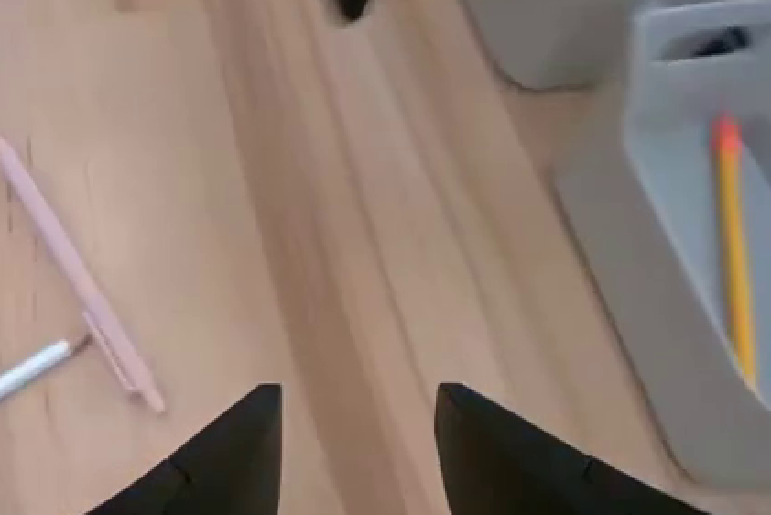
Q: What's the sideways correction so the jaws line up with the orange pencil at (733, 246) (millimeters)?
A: 196 millimeters to the right
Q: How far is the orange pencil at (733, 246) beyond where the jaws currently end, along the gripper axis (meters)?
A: approximately 0.18 meters
